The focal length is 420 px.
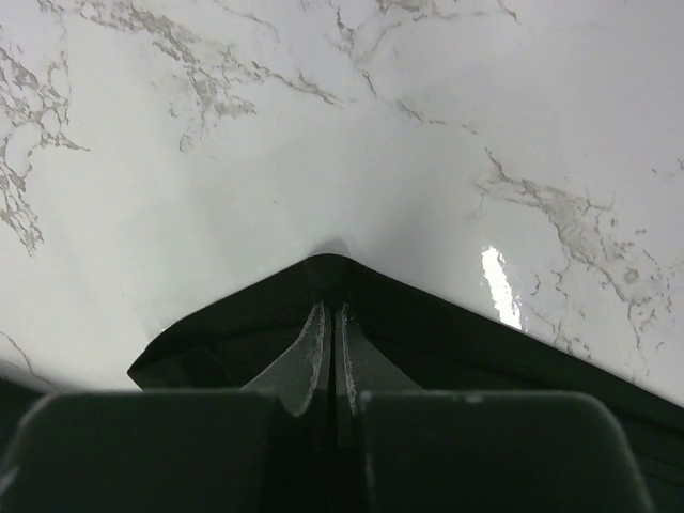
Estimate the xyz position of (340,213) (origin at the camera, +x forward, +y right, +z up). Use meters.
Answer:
(0.146, 0.000, 0.015)

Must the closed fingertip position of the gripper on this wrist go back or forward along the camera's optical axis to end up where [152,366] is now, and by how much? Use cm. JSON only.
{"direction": "forward", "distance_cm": 2.4}

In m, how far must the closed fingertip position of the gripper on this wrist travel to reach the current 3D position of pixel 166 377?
0.08

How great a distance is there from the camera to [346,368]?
88 millimetres

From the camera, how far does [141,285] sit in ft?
0.56

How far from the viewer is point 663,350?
0.434 feet

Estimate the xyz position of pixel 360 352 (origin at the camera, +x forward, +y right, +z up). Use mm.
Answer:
(98, 5, -22)

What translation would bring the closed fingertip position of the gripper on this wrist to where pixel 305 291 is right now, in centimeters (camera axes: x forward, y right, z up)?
(0.4, -1.1, 0.8)

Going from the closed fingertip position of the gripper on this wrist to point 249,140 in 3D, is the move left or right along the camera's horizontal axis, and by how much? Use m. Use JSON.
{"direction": "left", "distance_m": 0.030}

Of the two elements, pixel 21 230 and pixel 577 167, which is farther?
pixel 21 230

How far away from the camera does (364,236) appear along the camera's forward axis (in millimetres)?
146

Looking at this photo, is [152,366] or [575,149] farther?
[152,366]

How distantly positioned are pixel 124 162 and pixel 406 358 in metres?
0.13

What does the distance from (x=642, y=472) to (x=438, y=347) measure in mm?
80

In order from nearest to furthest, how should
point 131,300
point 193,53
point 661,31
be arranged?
point 661,31, point 193,53, point 131,300

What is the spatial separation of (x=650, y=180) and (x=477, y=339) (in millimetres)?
71

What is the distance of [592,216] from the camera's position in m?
0.13

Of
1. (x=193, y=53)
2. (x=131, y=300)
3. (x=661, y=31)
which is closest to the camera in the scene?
(x=661, y=31)

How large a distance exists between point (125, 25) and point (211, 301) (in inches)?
4.16

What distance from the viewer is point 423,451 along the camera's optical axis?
31 mm

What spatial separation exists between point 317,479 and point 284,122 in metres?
0.12

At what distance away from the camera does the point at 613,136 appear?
123mm

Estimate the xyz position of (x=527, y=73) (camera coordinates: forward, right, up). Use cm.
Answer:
(12.5, 5.6, 5.6)

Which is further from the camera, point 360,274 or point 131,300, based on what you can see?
point 131,300

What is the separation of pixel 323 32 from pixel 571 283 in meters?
0.11

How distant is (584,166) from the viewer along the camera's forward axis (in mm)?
126

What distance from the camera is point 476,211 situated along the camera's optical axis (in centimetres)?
13.6
